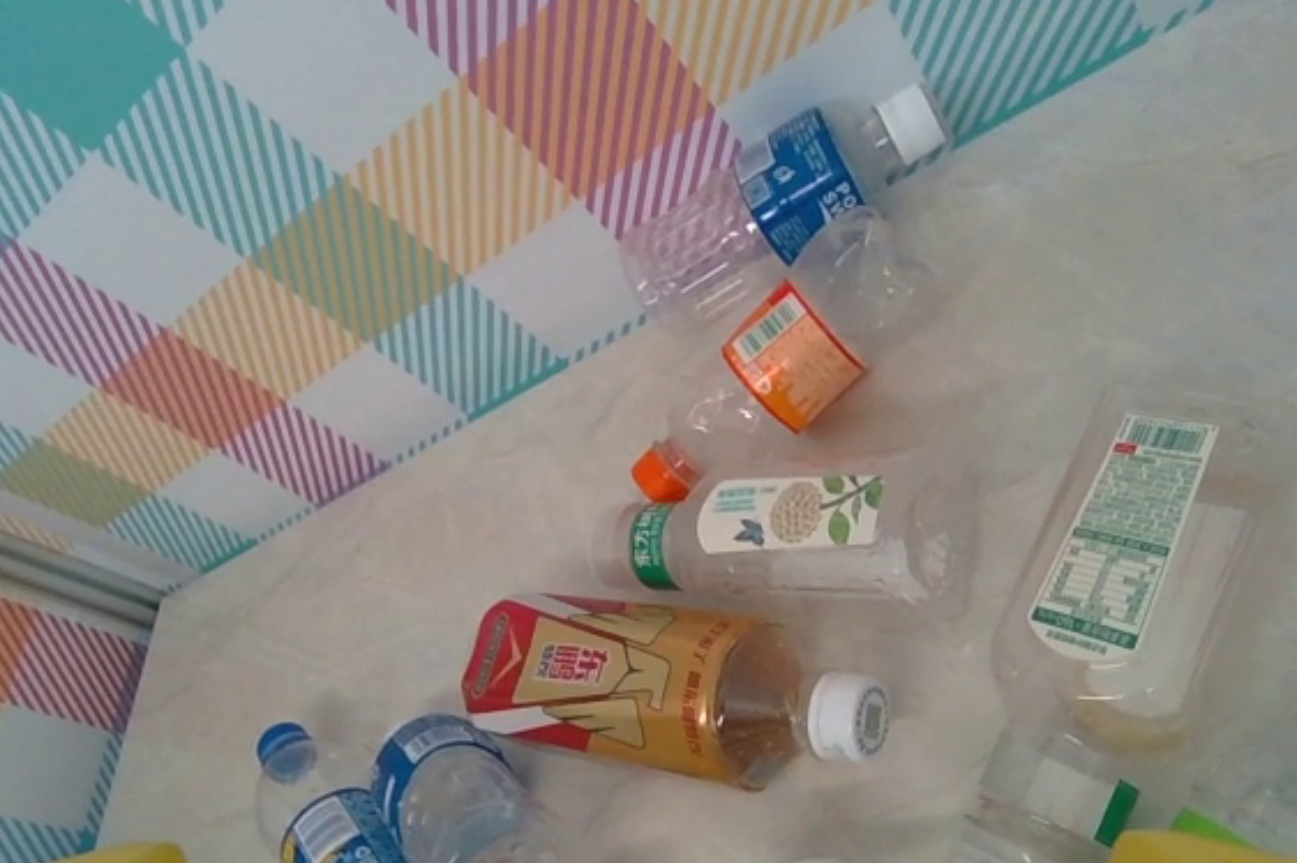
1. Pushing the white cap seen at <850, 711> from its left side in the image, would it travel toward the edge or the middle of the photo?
The edge
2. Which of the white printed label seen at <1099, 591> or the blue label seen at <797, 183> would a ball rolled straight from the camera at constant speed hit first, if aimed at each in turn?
The white printed label
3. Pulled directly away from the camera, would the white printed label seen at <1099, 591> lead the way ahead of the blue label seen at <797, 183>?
No
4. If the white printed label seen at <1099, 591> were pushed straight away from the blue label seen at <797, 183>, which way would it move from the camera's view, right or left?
Right
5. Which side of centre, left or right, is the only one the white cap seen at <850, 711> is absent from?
Left
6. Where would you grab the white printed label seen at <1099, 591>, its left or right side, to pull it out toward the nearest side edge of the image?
Right
